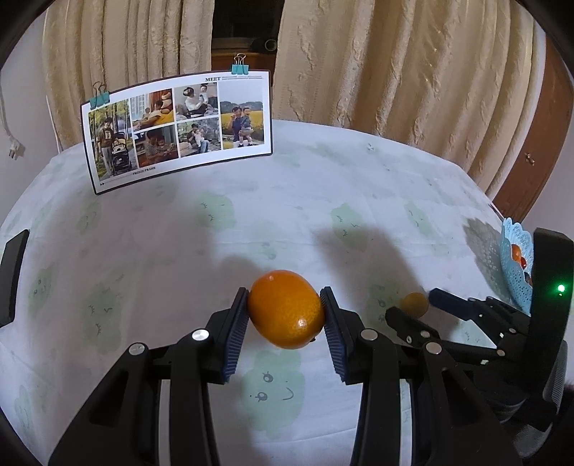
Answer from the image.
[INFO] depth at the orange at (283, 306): 0.099 m
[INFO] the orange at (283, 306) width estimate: 0.035 m
